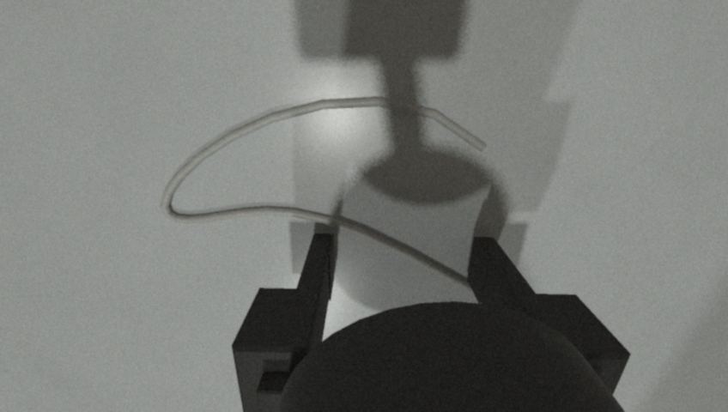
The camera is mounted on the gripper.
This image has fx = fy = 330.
Q: Depth to the surface at (x=624, y=19), please. Tell me briefly.
A: Maybe 117 millimetres.
Q: Distance from camera: which is greater, the surface at (x=599, y=276) or the surface at (x=458, y=51)? Tell me briefly.
A: Looks like the surface at (x=599, y=276).
Q: quick check: the surface at (x=439, y=89) or the surface at (x=215, y=368) closer to cam? Answer in a sentence.
A: The nearer one is the surface at (x=439, y=89).
Q: Find the depth of the surface at (x=154, y=134). Answer in a sentence.
A: That's 128 millimetres.
Q: Could you estimate how far the surface at (x=710, y=103) is from the camera? Tell me briefly.
A: Roughly 129 millimetres from the viewpoint.
Q: Measure the surface at (x=599, y=276) to the surface at (x=439, y=89), straight line. Tell me briefly.
A: Straight line: 118 millimetres.
